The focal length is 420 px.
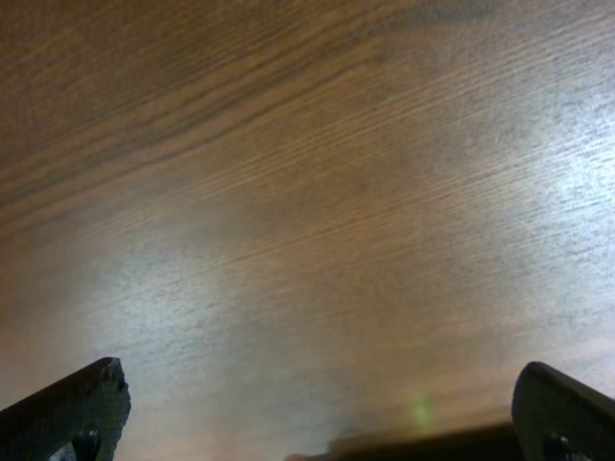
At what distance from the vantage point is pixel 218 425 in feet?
1.195

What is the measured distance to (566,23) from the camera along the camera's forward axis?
16.5 cm

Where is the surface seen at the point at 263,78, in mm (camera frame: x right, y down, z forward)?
(-20, -69, 190)

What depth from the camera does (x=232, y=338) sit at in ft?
0.968

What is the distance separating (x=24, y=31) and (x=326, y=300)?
0.207 meters

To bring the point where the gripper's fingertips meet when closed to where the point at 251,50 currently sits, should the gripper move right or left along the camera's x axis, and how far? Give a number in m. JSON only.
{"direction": "left", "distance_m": 0.027}

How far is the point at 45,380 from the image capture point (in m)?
0.348

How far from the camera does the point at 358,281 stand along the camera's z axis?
10.01 inches

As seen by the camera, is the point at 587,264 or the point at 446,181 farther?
the point at 587,264

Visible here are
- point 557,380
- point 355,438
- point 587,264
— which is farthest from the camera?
point 355,438

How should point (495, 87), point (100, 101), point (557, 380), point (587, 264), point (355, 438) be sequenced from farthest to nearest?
point (355, 438), point (587, 264), point (100, 101), point (495, 87), point (557, 380)

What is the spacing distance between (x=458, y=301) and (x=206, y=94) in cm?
18.8

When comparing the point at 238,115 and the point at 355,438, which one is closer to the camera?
the point at 238,115

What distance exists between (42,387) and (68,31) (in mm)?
299

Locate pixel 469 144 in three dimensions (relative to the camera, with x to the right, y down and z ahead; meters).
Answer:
(0.079, -0.042, 0.198)

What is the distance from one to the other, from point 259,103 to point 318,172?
0.147 ft

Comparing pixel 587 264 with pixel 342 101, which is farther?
pixel 587 264

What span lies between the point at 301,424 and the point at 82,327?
190mm

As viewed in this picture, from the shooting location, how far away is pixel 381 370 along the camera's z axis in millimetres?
301

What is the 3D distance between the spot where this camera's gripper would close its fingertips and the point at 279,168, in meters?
0.139

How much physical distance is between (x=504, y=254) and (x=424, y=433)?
19.2 centimetres

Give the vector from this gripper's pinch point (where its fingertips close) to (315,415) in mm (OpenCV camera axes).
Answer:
(4, 118, 246)

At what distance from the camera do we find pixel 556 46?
0.170 metres

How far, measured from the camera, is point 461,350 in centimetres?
28.1

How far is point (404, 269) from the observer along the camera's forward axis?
24.6cm

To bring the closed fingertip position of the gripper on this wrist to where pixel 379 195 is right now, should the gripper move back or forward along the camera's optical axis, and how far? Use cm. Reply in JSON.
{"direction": "forward", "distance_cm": 12.4}

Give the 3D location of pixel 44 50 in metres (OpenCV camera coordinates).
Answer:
(-0.120, -0.083, 0.192)
